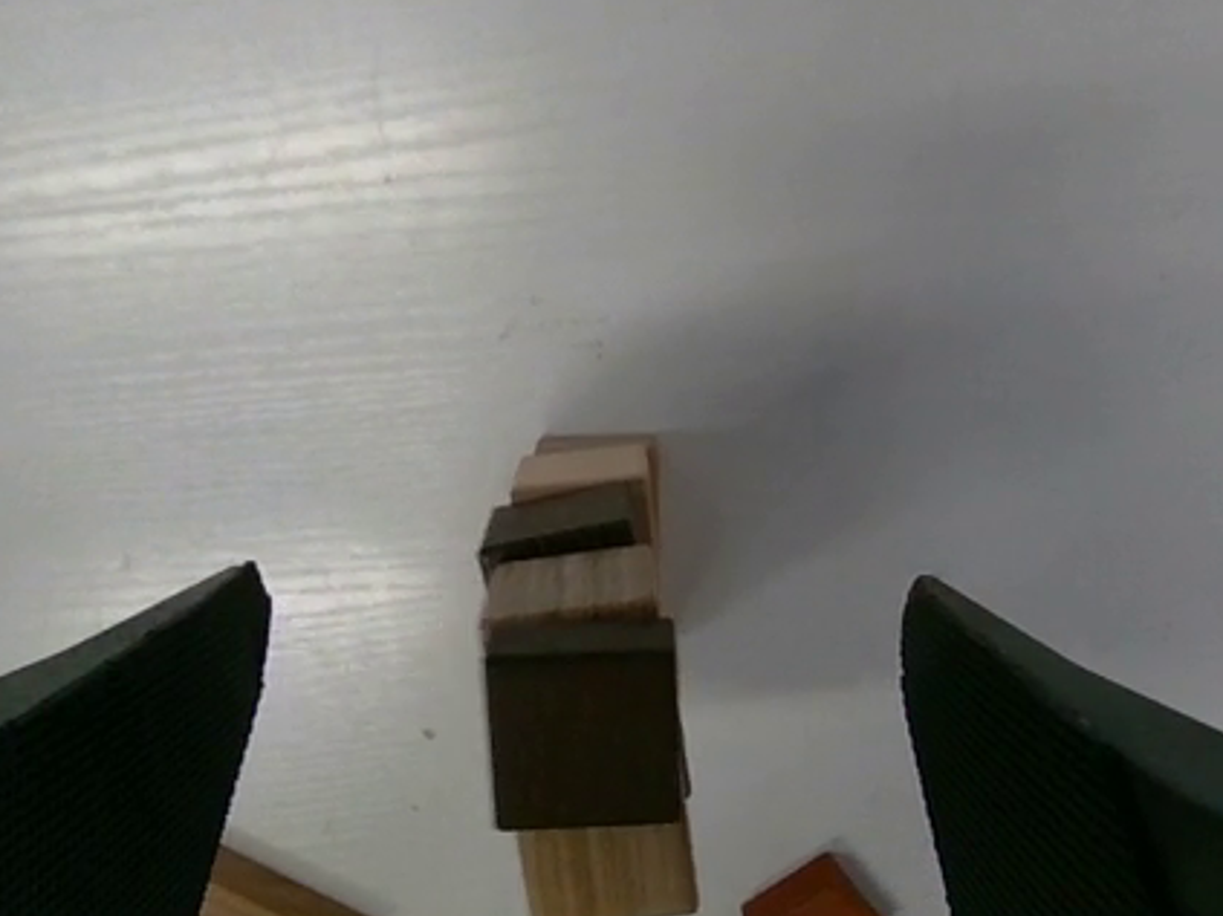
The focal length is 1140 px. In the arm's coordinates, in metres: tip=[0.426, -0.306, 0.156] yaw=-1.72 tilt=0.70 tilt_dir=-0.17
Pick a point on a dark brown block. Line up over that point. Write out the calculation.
Dark brown block: pixel (579, 692)
Spot straight below the gripper: (590, 437)
Gap right in the picture: about 0.000 m
Gap up in the picture: about -0.022 m
Picture right, in the arm's axes = (cos(yaw), sin(yaw)) = (cos(-1.72), sin(-1.72)) = (-0.149, -0.989)
Picture up, in the arm's axes = (-sin(yaw), cos(yaw)) = (0.989, -0.149)
Move = gap right * picture right + gap up * picture up = 0.000 * (-0.149, -0.989) + (-0.022) * (0.989, -0.149) = (-0.022, 0.003) m
Goal = tip + move = (0.426, -0.306) + (-0.022, 0.003) = (0.404, -0.303) m
Length of the move = sqrt((-0.022)^2 + 0.003^2) = 0.022 m
Already lined up (within 0.02 m)? 0.022 >= 0.02, so no
